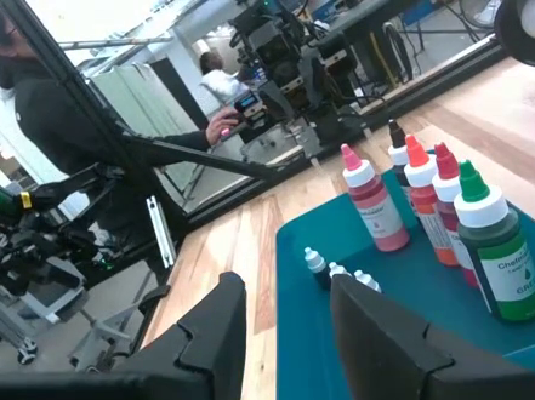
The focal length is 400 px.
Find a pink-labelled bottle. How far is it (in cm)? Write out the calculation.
Position in the image: (369, 194)
Opposite edges: (344, 144), (397, 249)
Size in pixels = sqrt((397 - 344)^2 + (249 - 144)^2) = 118 px
Actual size ≈ 12.0 cm
Distance = focal length * actual size / size in pixels = 400 * 12.0 / 118 = 40.7 cm
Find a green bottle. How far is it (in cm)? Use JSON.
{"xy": [488, 229], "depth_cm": 23.4}
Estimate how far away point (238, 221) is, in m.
0.73
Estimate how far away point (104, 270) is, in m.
0.90
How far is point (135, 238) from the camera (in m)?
0.91
